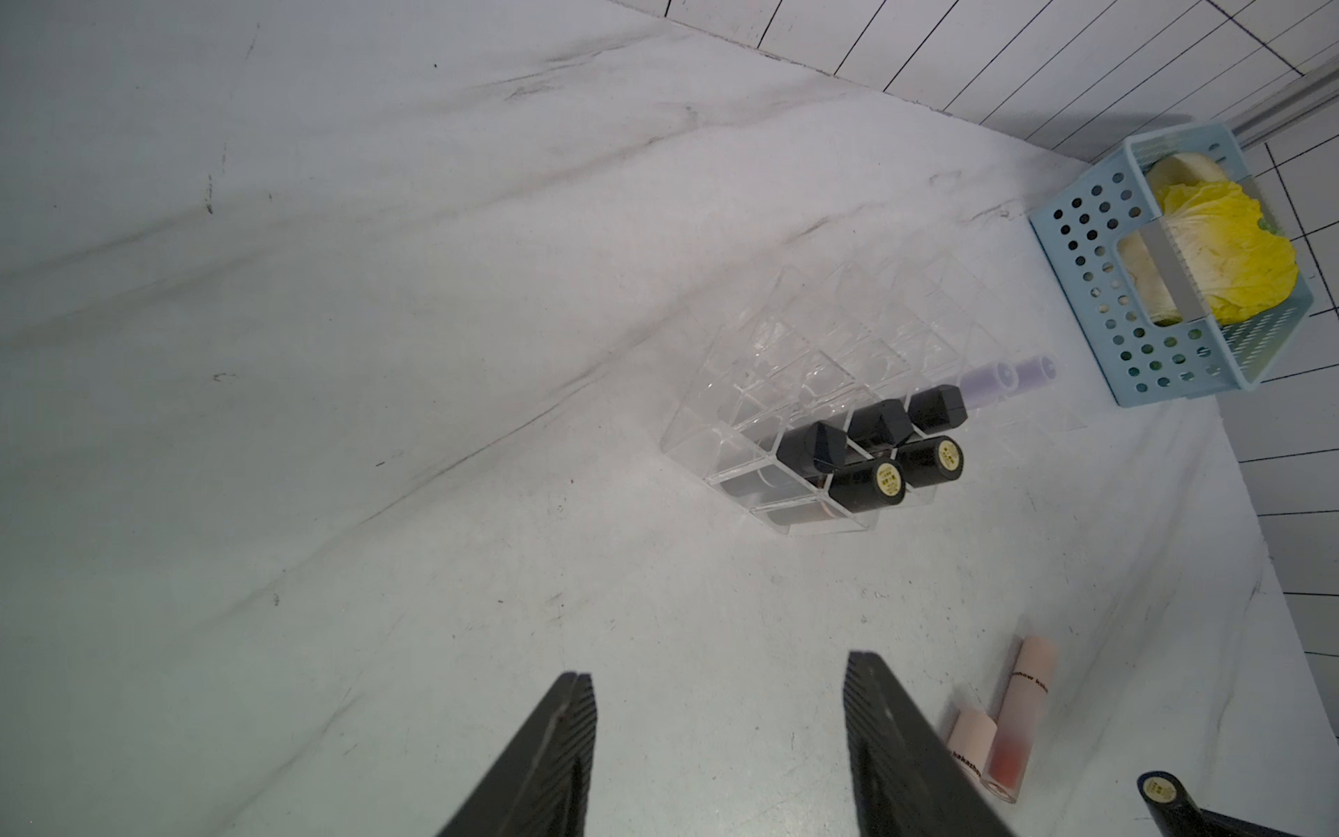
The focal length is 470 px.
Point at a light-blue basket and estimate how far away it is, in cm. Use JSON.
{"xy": [1192, 358], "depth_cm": 37.0}
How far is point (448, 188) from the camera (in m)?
0.22
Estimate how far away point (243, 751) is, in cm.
15.0
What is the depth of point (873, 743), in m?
0.08
